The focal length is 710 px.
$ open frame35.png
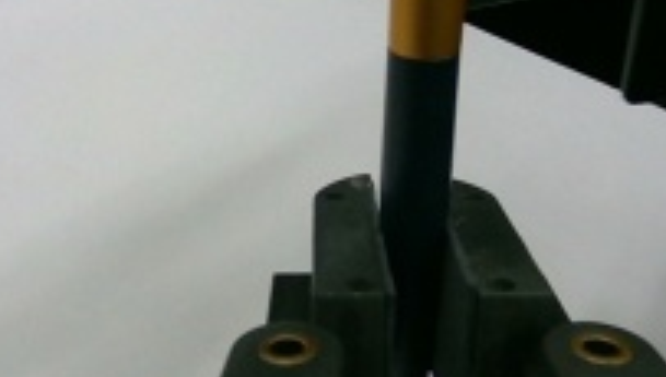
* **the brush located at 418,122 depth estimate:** 8.8 centimeters
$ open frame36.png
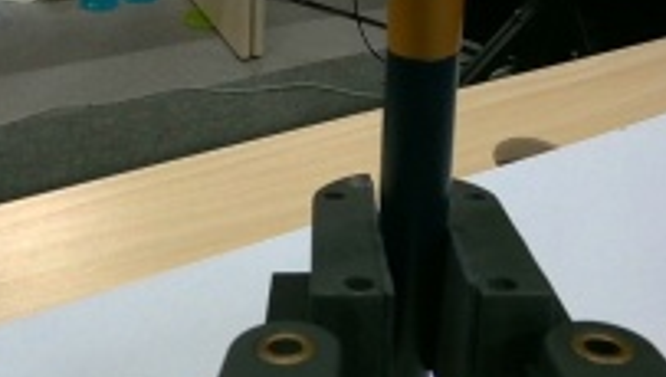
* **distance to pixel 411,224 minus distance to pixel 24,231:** -25.9 centimeters
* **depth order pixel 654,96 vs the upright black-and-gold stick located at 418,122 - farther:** pixel 654,96
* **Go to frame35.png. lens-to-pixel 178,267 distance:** 29.1 centimeters
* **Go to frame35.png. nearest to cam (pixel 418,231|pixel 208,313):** pixel 418,231
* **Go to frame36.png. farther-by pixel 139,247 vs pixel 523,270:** 26.7 centimeters
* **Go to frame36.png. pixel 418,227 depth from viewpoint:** 9.3 centimeters
